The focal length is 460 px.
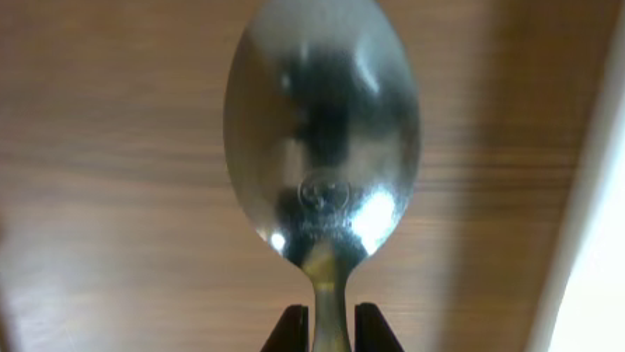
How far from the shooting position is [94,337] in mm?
227

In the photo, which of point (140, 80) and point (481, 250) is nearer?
point (140, 80)

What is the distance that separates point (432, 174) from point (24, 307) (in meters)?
0.20

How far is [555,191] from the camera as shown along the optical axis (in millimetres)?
213

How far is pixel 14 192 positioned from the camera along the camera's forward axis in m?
0.20

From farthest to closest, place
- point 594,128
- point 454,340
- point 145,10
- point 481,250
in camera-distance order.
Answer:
point 454,340, point 481,250, point 594,128, point 145,10

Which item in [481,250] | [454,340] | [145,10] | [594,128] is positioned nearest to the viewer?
[145,10]

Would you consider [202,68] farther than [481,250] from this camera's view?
No

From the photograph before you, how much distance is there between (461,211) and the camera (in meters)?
0.21

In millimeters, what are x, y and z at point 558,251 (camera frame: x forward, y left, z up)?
(226, -126, -39)

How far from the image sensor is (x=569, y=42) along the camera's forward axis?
0.19 meters

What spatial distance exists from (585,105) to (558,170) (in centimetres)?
3.2

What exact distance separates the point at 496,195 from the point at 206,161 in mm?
135

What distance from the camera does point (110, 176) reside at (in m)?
0.20

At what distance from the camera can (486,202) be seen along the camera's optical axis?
21.3 centimetres

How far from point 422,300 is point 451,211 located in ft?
0.17

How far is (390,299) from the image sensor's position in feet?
0.76

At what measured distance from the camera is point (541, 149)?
205 millimetres

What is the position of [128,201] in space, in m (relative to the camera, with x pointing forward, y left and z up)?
(0.201, 0.079, -0.011)

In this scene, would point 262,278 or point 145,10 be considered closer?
point 145,10

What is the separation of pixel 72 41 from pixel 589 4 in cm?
20.7

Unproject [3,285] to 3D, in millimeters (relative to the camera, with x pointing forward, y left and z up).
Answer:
(213, 140, -49)

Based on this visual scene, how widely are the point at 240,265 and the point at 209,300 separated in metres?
0.03
